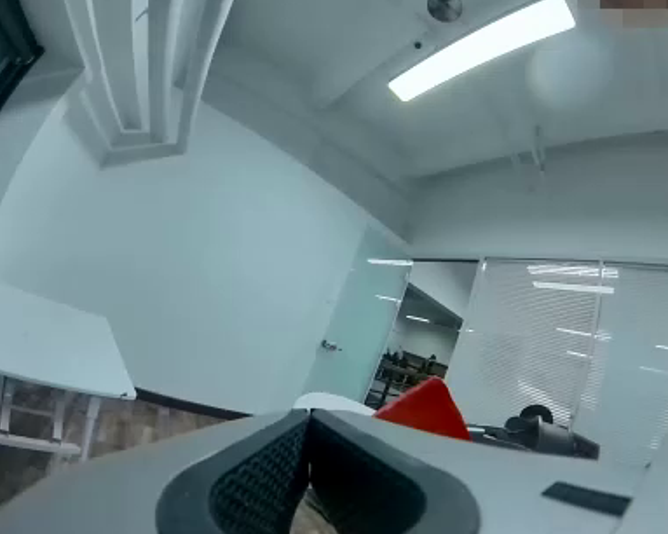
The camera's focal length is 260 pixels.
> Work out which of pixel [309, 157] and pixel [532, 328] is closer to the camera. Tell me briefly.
Between pixel [309, 157] and pixel [532, 328], the one more in the foreground is pixel [532, 328].
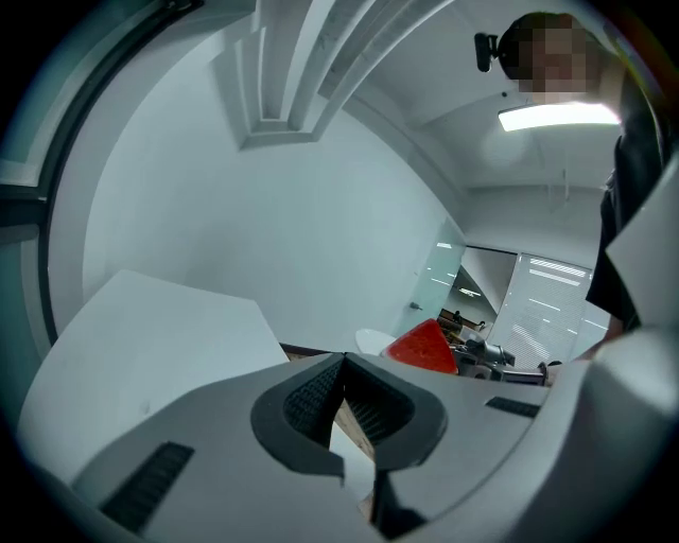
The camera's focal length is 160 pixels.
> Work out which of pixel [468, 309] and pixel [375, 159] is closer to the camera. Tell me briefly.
Between pixel [468, 309] and pixel [375, 159], the one more in the foreground is pixel [375, 159].
